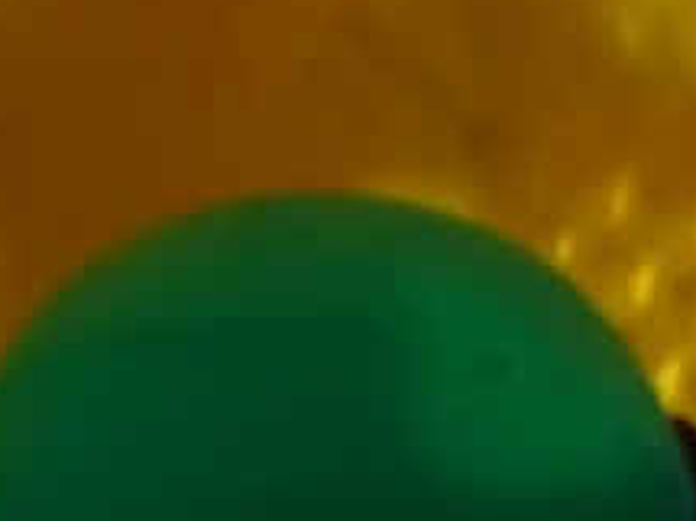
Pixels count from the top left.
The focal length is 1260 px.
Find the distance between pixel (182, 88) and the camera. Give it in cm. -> 23.8 centimeters.
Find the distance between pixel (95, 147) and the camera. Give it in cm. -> 23.7 centimeters.
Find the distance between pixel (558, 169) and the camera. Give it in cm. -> 23.8 centimeters.
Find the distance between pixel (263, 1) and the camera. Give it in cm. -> 23.4 centimeters.
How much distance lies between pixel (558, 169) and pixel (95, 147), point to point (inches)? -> 3.5 inches.
